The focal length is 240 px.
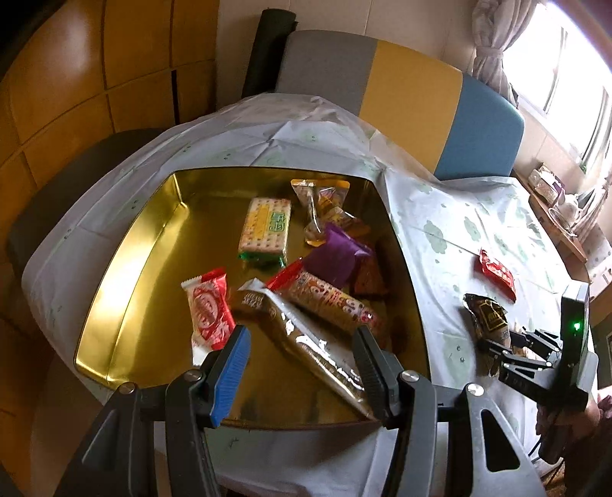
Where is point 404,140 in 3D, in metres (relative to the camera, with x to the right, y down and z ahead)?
(0.427, -0.520, 0.800)

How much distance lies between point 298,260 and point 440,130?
928 mm

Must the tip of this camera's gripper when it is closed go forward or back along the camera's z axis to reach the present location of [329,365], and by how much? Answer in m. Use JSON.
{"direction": "forward", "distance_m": 0.049}

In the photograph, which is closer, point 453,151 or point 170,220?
point 170,220

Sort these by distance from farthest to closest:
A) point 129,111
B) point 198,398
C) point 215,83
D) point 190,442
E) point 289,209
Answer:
point 215,83 > point 129,111 > point 289,209 > point 198,398 > point 190,442

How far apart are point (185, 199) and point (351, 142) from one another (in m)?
0.47

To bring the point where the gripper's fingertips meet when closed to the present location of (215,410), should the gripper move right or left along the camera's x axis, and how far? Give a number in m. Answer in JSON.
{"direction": "left", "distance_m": 0.028}

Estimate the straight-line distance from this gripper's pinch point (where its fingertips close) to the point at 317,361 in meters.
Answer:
0.07

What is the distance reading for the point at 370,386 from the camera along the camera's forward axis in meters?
0.08

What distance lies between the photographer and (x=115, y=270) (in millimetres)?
179

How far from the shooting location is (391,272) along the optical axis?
0.745ft

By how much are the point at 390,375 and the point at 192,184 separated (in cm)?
32.6

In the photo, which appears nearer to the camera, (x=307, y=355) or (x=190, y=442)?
(x=190, y=442)

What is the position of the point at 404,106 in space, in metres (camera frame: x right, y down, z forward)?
(0.412, -0.639, 0.708)

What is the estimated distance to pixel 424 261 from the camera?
289 millimetres

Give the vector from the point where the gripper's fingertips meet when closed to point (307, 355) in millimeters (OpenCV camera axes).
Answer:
(6, 37, 51)

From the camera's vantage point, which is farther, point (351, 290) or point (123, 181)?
point (123, 181)

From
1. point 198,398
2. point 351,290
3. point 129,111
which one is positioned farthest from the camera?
point 129,111

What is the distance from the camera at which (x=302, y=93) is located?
0.80 metres

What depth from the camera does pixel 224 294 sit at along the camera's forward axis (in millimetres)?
211

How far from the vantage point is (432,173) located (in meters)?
0.84

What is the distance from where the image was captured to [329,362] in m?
0.18

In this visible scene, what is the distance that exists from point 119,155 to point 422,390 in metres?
0.71

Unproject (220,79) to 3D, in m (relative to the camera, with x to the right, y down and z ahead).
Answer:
(-0.483, -1.134, 1.023)

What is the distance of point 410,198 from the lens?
378 mm

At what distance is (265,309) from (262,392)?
72 mm

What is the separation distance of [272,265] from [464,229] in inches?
14.21
